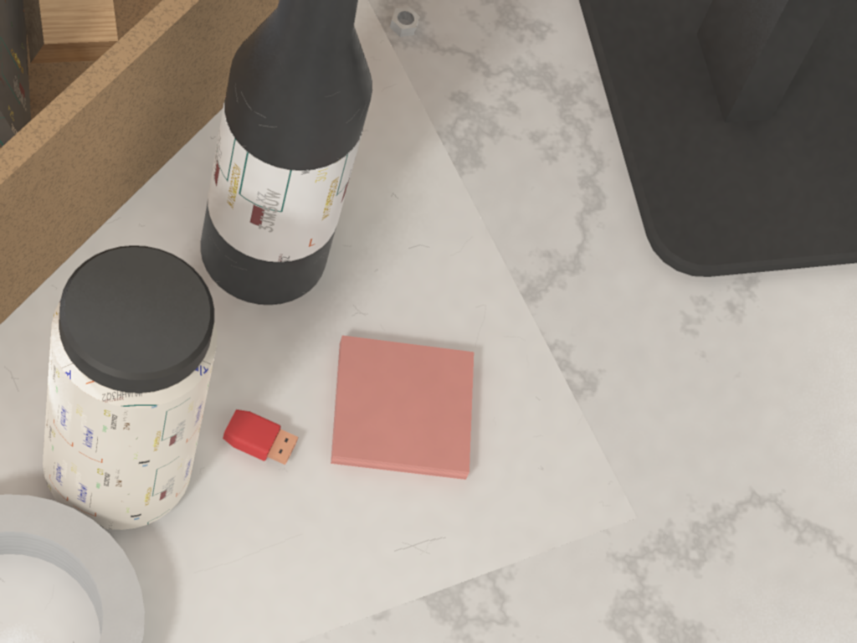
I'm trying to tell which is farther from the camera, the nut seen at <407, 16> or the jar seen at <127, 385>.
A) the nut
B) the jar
A) the nut
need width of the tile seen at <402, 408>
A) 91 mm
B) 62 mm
B) 62 mm
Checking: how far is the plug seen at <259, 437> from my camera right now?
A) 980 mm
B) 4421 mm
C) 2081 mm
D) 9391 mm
A) 980 mm
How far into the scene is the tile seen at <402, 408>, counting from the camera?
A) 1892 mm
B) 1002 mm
B) 1002 mm
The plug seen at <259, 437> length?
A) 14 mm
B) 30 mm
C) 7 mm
B) 30 mm
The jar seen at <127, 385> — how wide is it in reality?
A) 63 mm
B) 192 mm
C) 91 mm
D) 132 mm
A) 63 mm
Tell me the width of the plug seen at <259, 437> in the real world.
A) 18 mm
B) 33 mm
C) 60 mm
A) 18 mm
